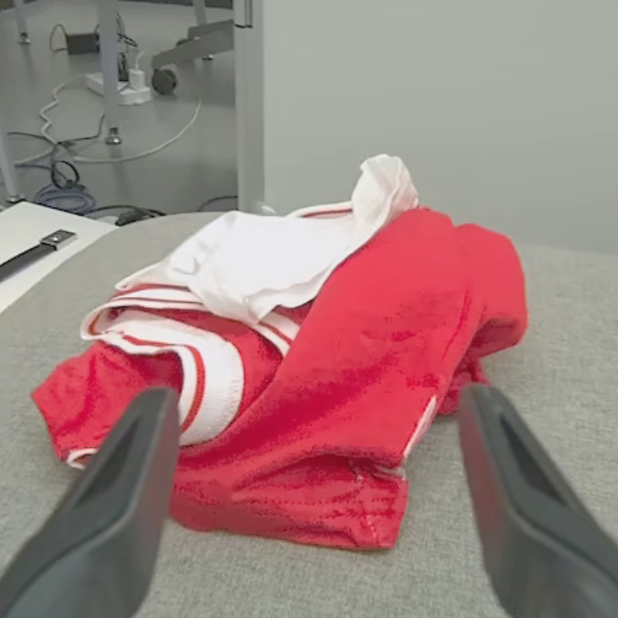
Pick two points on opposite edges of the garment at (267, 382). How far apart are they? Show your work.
Actual size ≈ 17.7 cm
Edges: (180, 523), (403, 164)
Apparent size = √((403 − 180)² + (523 − 164)²) = 423 px
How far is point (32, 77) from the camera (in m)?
2.098
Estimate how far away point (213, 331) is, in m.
0.276
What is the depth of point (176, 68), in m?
2.178
